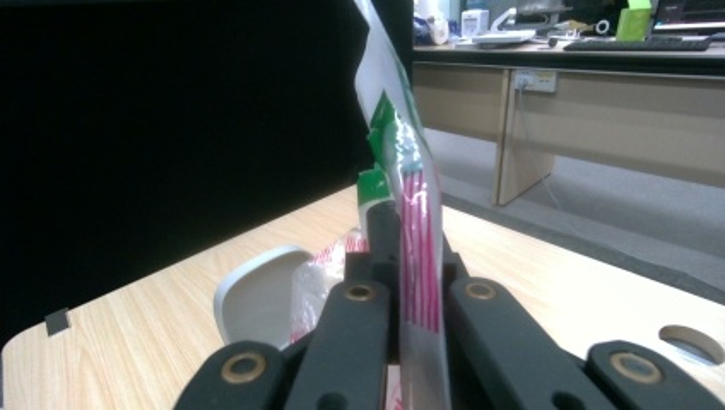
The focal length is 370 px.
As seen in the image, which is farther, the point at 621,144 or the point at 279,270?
the point at 621,144

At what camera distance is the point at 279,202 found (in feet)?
3.93

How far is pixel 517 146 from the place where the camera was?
181.3cm

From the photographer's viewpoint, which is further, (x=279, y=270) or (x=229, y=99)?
(x=229, y=99)

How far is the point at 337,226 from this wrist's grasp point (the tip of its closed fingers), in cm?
49.9

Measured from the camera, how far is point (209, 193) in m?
1.05

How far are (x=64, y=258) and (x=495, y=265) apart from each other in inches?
37.93

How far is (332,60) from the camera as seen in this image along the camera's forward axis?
1.19 m

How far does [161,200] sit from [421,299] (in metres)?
1.05

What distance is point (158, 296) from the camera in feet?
1.61

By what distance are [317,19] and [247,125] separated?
0.39 meters

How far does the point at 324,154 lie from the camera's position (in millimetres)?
1255

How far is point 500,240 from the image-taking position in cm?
54.6

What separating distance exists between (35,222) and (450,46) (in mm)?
1788

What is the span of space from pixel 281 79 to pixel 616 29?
5.542ft

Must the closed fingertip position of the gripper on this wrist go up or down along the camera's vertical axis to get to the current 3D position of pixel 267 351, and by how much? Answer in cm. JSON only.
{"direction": "down", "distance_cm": 1.7}

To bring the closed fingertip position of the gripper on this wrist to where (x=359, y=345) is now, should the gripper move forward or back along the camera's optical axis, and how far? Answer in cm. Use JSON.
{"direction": "back", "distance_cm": 5.5}

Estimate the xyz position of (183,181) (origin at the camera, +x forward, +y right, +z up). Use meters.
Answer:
(0.997, -0.479, 0.062)

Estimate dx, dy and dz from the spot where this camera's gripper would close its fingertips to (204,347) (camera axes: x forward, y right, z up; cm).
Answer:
(29.4, -18.2, -15.0)

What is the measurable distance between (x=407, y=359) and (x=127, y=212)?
1.05 m

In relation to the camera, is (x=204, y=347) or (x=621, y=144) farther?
(x=621, y=144)

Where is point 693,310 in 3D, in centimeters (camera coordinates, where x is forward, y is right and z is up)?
(40.0, 35.9, -11.4)

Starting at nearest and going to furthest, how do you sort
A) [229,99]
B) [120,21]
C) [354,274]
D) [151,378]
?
1. [354,274]
2. [151,378]
3. [120,21]
4. [229,99]

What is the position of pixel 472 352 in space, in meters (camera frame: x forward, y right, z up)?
(0.060, 0.018, -0.024)

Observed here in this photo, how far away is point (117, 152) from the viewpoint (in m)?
0.88

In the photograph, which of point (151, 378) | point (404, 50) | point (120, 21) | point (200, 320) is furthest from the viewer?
point (404, 50)

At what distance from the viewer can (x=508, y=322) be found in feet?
0.20
